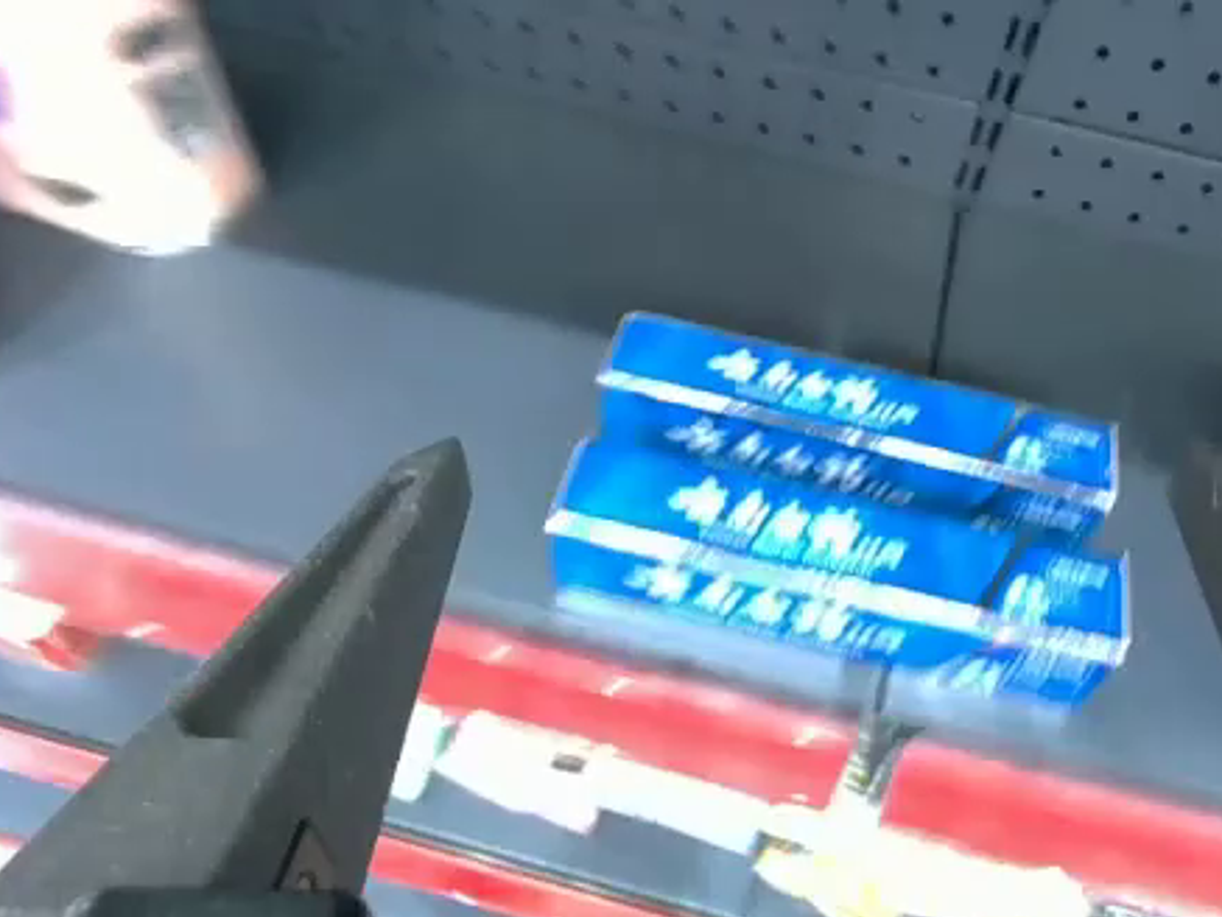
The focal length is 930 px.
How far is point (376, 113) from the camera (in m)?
0.453
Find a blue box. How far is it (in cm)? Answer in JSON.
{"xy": [868, 431], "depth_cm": 31.2}
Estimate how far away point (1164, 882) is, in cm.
30.1
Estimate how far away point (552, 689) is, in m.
0.310
